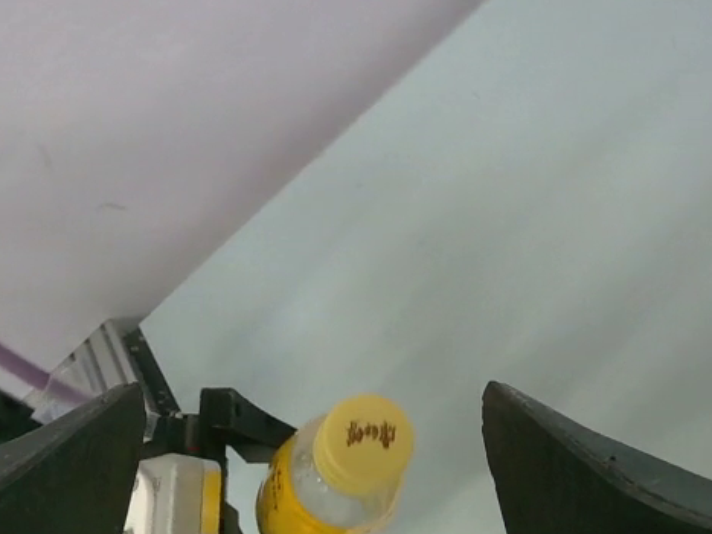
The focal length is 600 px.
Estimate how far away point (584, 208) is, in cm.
53.3
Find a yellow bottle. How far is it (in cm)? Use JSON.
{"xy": [328, 496], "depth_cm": 22.7}
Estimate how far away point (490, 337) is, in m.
0.52
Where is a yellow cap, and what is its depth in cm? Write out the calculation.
Location: (365, 438)
Opposite edges: (341, 489), (387, 398)
Apparent size = sqrt((387 - 341)^2 + (489 - 398)^2) = 102 px
Actual size ≈ 3.6 cm
Distance from the camera = focal length * actual size / apparent size = 600 * 3.6 / 102 = 21.2 cm
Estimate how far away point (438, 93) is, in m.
0.72
